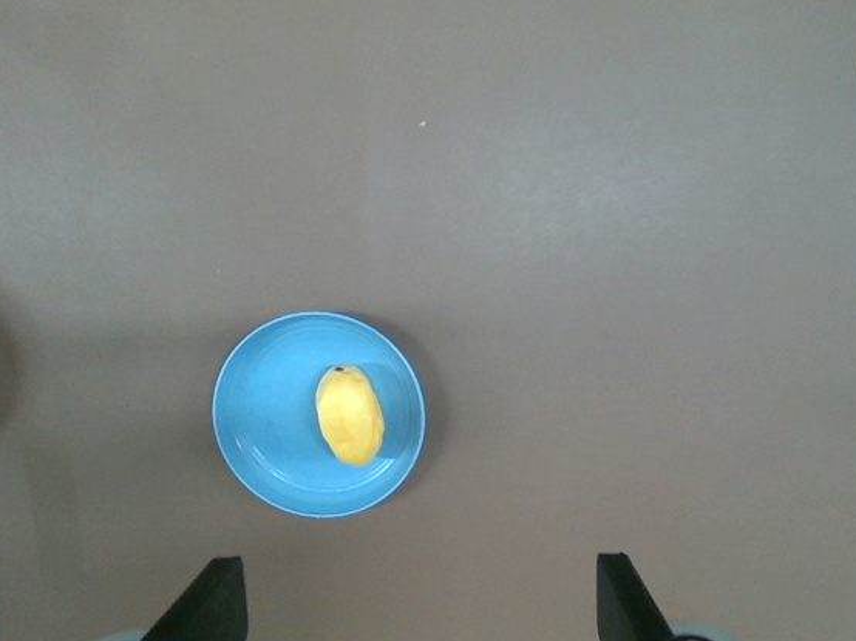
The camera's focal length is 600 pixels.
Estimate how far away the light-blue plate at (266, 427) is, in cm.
56.0
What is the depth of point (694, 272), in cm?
54.6
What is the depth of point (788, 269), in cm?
54.4
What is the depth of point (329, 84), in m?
0.52
